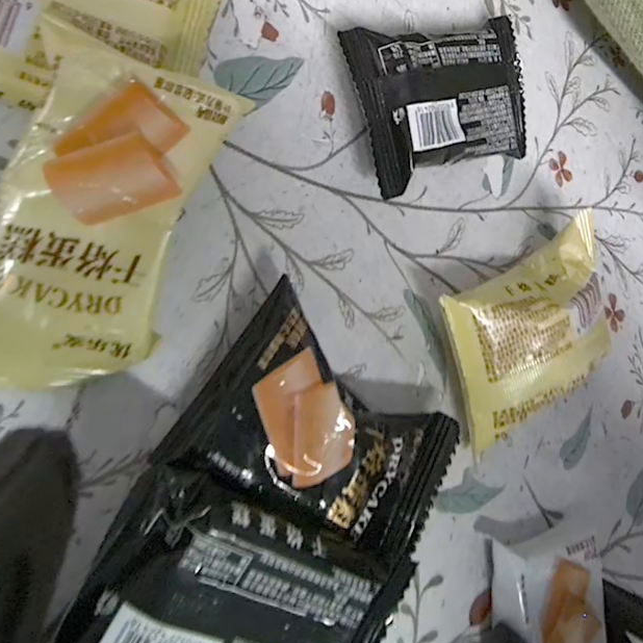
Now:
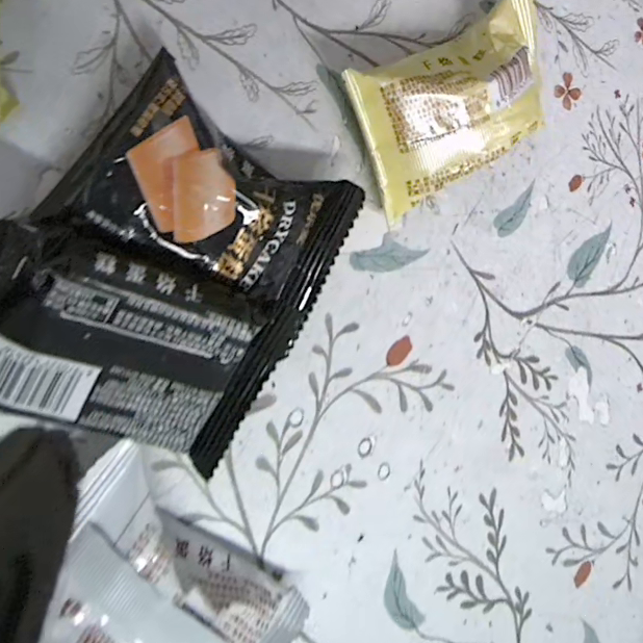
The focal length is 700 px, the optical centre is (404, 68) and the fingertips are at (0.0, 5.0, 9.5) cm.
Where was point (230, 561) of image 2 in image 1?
out of view
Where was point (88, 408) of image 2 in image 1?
out of view
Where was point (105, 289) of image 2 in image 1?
[240, 546]
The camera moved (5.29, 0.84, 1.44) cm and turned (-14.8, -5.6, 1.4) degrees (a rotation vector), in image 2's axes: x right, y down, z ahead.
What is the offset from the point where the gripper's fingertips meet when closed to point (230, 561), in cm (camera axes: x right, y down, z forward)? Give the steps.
Match in image 1: out of view, so can't triangulate
Depth by eye ≈ 20.5 cm
Right of the camera ≈ -5.0 cm
Down from the camera ≈ 13.6 cm
Offset = (right, down, depth) - fingertips = (-5.0, 13.6, 20.5) - (0.0, 5.0, 9.5) = (-5.0, 8.6, 11.0) cm
Is that point where the fingertips would close? no
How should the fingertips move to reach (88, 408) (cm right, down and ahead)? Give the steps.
Match in image 1: out of view, so can't triangulate
Depth by eye ≈ 17.5 cm
Right of the camera ≈ -7.8 cm
Down from the camera ≈ 8.0 cm
Offset = (right, down, depth) - fingertips = (-7.8, 8.0, 17.5) - (0.0, 5.0, 9.5) = (-7.8, 3.0, 8.0) cm
Is that point where the fingertips would close? no
